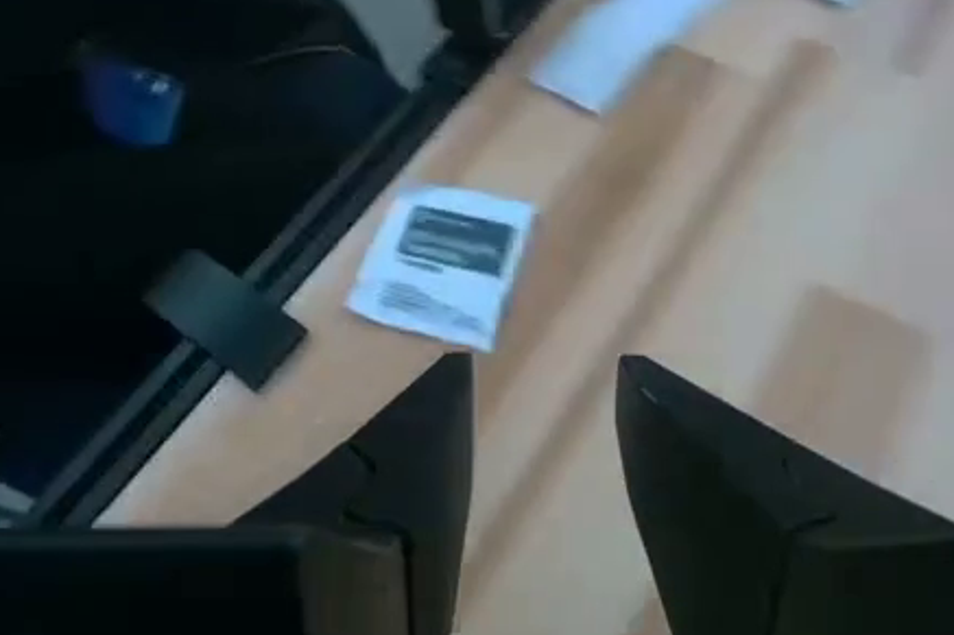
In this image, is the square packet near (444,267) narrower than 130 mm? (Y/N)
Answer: Y
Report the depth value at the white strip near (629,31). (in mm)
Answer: Close to 288 mm.
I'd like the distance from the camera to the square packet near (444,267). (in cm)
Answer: The square packet near (444,267) sits about 24.1 cm away.
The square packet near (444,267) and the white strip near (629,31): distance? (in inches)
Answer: Close to 5.1 in.
